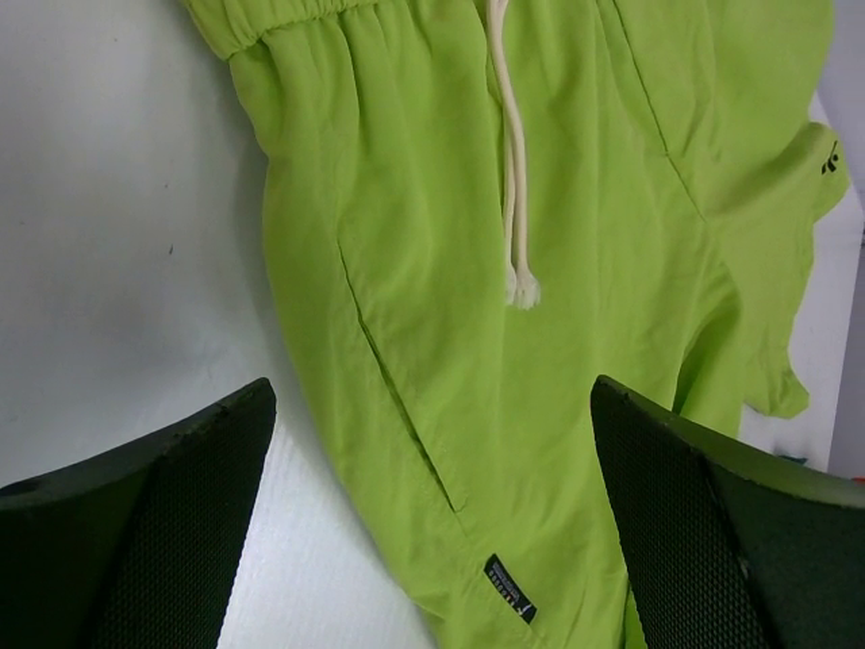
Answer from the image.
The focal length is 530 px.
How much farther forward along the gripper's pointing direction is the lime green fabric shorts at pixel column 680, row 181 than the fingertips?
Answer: 11.8cm
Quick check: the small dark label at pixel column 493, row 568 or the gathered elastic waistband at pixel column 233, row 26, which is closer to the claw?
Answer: the small dark label
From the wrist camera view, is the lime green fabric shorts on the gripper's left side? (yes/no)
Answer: no
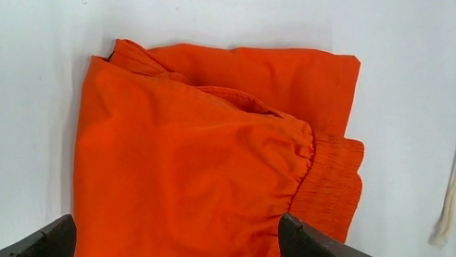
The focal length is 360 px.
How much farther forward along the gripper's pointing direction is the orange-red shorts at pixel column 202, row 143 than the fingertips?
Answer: 13.5cm
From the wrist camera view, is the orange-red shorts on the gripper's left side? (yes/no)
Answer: no
